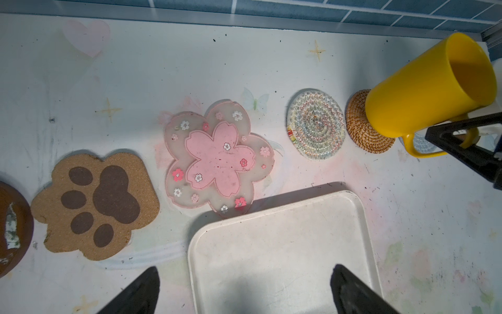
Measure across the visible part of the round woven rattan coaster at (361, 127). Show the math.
Real size: about 10.5 cm
Edge pixels: (351, 96), (380, 153)
Size in pixels = sqrt((380 - 351)^2 + (153 - 96)^2) = 64 px
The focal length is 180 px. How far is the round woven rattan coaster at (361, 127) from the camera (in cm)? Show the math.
Distance from the camera = focal length * real size / size in pixels = 180 * 10.5 / 64 = 29.5 cm
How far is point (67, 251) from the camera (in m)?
0.196
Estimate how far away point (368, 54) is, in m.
0.325
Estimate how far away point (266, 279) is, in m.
0.245
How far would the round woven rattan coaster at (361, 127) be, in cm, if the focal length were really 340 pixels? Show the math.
Distance from the camera = focal length * real size / size in pixels = 340 * 10.5 / 64 = 55.8 cm
